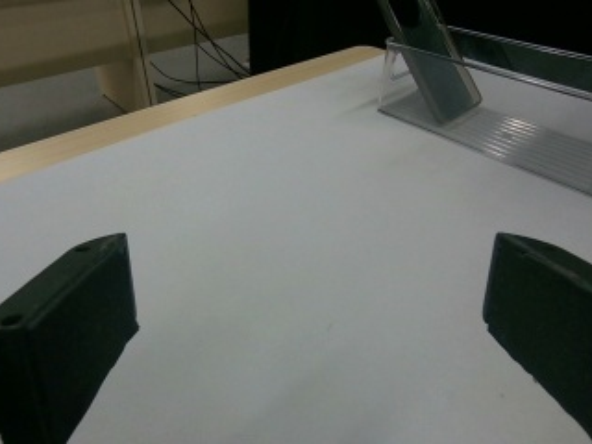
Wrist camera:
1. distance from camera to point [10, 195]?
approx. 0.307 meters
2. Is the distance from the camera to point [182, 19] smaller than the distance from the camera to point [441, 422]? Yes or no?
no
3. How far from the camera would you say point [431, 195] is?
approx. 0.337 meters
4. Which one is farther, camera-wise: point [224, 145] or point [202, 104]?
point [202, 104]
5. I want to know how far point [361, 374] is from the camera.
approx. 0.207 meters
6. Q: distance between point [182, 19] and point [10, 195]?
approx. 1.501 meters
